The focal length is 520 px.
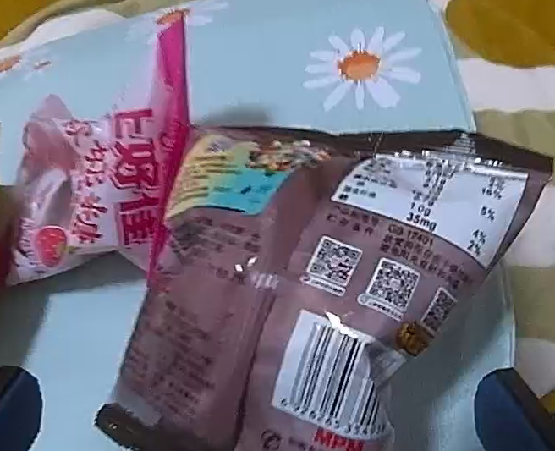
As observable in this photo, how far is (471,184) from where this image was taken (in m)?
0.116

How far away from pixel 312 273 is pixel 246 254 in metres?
0.016

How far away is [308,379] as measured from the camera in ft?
0.338

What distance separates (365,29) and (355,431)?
18.5 cm

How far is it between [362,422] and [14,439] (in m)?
0.071

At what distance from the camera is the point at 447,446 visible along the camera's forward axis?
140mm

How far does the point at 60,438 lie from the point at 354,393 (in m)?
0.128

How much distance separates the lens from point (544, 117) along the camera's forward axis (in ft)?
1.251

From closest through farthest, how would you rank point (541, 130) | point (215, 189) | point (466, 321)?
point (215, 189), point (466, 321), point (541, 130)

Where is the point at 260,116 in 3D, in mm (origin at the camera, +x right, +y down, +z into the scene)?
(-7, -46, 217)

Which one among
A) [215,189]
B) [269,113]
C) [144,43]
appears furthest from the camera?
[144,43]

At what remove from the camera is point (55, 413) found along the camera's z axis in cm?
17.6

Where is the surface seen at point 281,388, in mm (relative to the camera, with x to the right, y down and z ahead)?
(1, 34, 105)

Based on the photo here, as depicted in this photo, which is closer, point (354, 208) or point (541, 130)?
point (354, 208)

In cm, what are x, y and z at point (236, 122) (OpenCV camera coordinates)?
(-1.7, -4.4, 21.9)

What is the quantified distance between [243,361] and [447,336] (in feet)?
0.253

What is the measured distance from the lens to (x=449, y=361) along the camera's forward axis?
0.152 m

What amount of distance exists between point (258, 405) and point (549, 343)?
0.366 metres

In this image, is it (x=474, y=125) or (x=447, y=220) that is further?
(x=474, y=125)

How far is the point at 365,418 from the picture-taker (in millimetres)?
102

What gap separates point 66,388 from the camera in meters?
0.180

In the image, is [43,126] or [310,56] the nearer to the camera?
[43,126]

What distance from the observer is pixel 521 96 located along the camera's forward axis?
1.290 ft
